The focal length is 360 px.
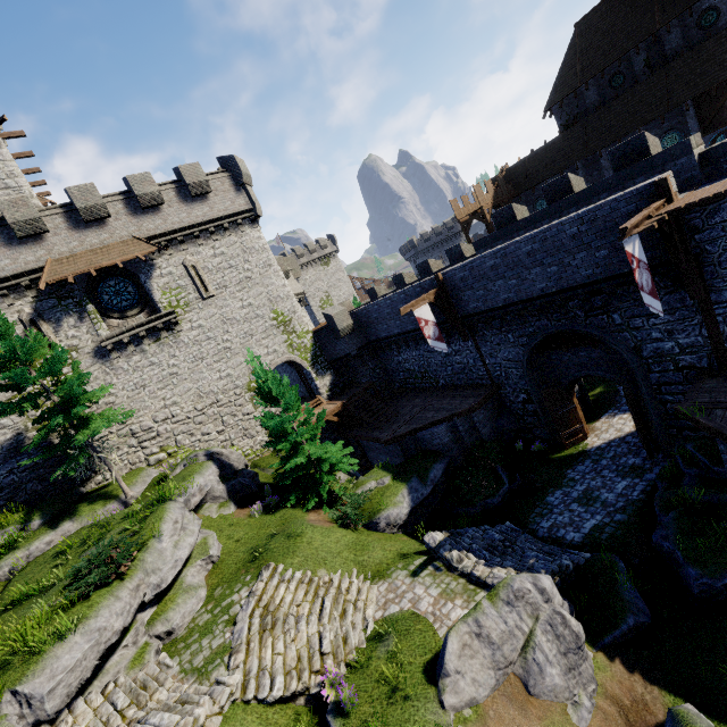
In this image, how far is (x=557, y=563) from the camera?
1146cm

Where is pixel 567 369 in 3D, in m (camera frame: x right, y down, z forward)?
(10.20, 0.31, 18.19)

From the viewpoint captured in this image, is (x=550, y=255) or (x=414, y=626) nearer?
(x=414, y=626)

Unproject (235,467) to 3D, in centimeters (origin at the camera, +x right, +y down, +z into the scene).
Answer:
(-675, 549, 1919)

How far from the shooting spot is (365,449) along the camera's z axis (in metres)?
24.8

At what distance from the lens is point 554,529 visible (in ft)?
45.4

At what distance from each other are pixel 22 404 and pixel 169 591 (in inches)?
387

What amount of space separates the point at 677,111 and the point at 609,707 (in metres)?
38.0

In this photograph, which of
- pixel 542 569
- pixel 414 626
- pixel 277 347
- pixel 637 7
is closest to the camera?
pixel 414 626

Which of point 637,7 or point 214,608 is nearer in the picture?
point 214,608

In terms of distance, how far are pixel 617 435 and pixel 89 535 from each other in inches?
949

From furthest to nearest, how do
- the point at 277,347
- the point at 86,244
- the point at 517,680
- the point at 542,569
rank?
1. the point at 277,347
2. the point at 86,244
3. the point at 542,569
4. the point at 517,680

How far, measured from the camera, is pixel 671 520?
453 inches

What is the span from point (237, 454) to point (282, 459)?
3960 mm

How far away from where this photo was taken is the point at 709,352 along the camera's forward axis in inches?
502

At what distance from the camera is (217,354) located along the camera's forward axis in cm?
2322

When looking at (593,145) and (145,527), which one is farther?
(593,145)

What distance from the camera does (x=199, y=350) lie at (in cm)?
2270

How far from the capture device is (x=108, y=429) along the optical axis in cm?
1964

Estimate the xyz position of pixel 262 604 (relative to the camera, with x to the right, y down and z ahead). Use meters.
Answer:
(-3.12, 7.50, 11.29)

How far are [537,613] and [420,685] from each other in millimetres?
3336

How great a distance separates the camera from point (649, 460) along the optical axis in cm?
1574

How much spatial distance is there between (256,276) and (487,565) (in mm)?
21532
